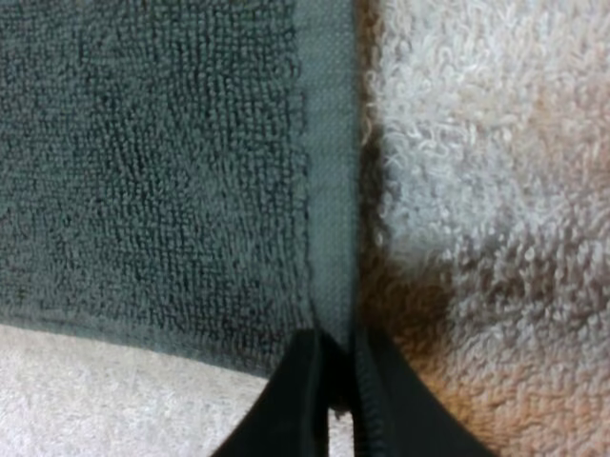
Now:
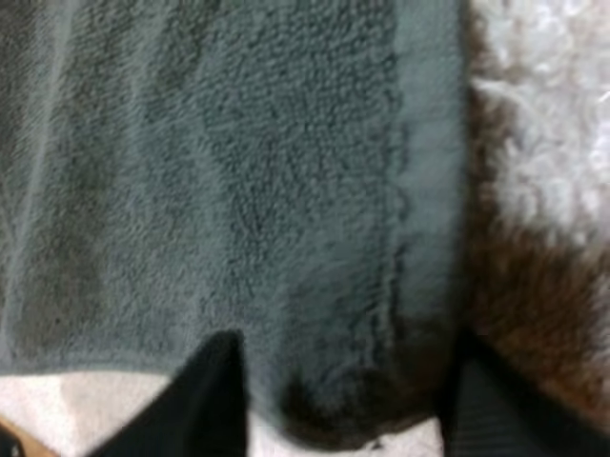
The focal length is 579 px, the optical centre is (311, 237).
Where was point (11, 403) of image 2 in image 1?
out of view
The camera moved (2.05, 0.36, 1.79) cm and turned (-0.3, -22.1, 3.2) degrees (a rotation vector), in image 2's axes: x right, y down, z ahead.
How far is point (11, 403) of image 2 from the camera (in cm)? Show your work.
Match in image 1: out of view, so can't triangulate
Estimated depth ≈ 36.9 cm
